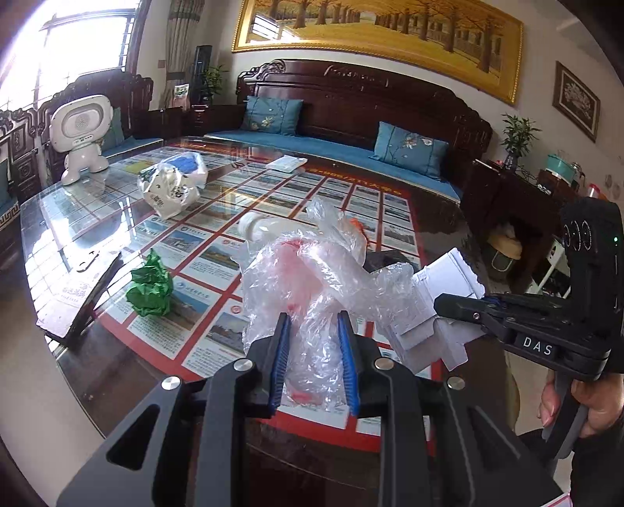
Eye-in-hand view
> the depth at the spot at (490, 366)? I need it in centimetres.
around 22.3 cm
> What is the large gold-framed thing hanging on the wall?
It is a painting of a row of trees in yellow tones.
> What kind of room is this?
It looks like a living room with carved dark wood seating.
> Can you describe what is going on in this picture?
A gripper with two dark jaws is at a table in a living room, with crumpled clear plastic in front of it and other litter such as crumpled paper and a wrapper nearby. Another black gripper, held by a person's hand on the right, is by some crumpled white paper. Carved wooden seats with blue cushions and a large gold-framed painting are in the background.
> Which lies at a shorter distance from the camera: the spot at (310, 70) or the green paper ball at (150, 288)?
the green paper ball at (150, 288)
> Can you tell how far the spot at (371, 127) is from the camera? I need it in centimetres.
around 152.4 cm
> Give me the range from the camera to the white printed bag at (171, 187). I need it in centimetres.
around 37.6 cm
